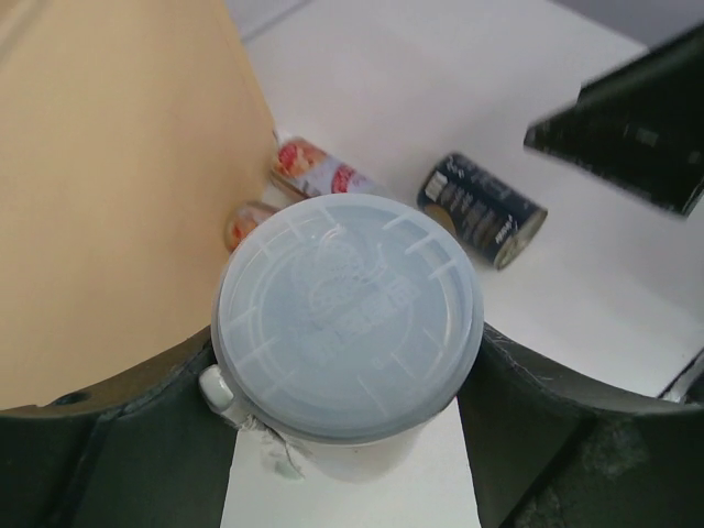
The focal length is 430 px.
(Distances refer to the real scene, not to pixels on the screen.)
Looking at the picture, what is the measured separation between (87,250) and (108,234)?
0.020 metres

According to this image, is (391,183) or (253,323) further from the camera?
(391,183)

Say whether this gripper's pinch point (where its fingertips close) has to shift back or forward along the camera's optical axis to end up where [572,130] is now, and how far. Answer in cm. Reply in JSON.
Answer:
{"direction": "forward", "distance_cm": 4.7}

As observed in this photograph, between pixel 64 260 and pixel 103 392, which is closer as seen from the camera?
pixel 103 392

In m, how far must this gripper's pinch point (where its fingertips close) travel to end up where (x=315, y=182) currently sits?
0.320

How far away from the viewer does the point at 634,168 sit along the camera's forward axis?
0.185 m

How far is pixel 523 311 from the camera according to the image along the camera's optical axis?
420 millimetres

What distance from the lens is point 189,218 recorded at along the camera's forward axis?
1.258 feet

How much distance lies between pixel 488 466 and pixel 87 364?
28.4 cm

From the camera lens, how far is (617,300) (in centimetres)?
41.2

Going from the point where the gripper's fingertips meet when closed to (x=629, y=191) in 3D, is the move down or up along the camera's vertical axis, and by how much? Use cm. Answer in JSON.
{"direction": "up", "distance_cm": 5.1}

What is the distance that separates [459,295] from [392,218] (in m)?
0.026

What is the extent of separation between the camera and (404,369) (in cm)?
9.2

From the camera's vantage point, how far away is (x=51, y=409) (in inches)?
2.66

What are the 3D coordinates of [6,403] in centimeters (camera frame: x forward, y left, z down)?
(23.6, 19.5, 7.7)

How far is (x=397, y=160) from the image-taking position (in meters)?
0.523

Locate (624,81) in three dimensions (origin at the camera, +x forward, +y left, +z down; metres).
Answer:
(0.177, -0.112, -0.076)

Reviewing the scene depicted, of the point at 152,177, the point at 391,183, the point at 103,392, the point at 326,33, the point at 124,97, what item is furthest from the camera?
the point at 326,33

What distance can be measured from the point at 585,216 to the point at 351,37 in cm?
42.4

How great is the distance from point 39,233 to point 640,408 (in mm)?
291

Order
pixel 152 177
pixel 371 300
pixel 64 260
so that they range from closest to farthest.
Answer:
pixel 371 300
pixel 64 260
pixel 152 177

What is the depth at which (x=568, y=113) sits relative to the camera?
0.639 ft

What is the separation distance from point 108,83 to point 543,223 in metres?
0.414

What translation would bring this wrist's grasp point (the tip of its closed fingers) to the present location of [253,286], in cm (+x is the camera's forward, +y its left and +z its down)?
(-4.7, 2.2, -1.3)

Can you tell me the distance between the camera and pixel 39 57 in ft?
0.757

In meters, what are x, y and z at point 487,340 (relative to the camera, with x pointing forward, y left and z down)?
(0.107, -0.033, 0.019)

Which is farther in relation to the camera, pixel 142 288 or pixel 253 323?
pixel 142 288
